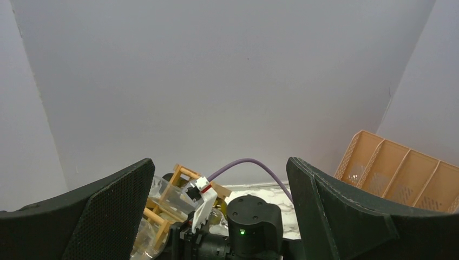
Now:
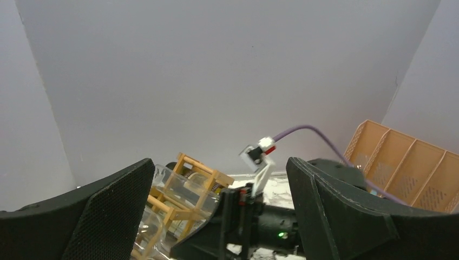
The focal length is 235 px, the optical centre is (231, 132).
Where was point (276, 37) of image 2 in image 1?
[271, 49]
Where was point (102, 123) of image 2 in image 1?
[98, 134]
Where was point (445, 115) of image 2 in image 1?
[438, 125]
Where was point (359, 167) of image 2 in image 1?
[355, 177]
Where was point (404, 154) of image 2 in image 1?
[399, 164]
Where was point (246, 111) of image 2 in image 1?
[242, 122]
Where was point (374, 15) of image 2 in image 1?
[366, 29]
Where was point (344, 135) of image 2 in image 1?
[340, 145]
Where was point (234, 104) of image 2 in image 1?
[230, 115]
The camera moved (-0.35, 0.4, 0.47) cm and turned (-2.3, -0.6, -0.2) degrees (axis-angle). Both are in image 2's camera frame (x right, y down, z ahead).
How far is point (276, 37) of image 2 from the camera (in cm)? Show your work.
Match in image 1: (271, 49)
Lens distortion: small
With the camera's turn undone = (271, 49) rotated by (2.3, 0.6, 0.2) degrees = (274, 38)
Parallax in x = 274 − 276 = -2 px, too small to triangulate
Depth by eye ≈ 70.8 cm
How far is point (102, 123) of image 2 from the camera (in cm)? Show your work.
Match in image 1: (98, 134)
Lens distortion: small
With the camera's turn undone = (98, 134) rotated by (2.3, 0.6, 0.2) degrees = (101, 124)
Parallax in x = 101 − 102 = -1 px, too small to triangulate
Depth by eye ≈ 71.8 cm
